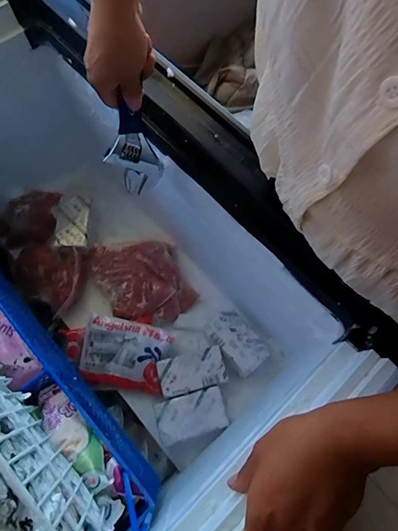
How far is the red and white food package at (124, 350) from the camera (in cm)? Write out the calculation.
Endpoints: (61, 331), (167, 352)
Real size ≈ 20.1 cm
Apparent size = √((167 − 61)² + (352 − 331)²) = 108 px
Focal length ≈ 360 px
Distance from the camera = focal length × real size ÷ apparent size = 360 × 20.1 ÷ 108 = 67.0 cm
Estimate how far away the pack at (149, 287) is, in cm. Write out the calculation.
Endpoints: (89, 251), (197, 298)
Real size ≈ 23.7 cm
Apparent size = √((197 − 89)² + (298 − 251)²) = 118 px
Distance from the camera = focal length × real size ÷ apparent size = 360 × 23.7 ÷ 118 = 72.3 cm
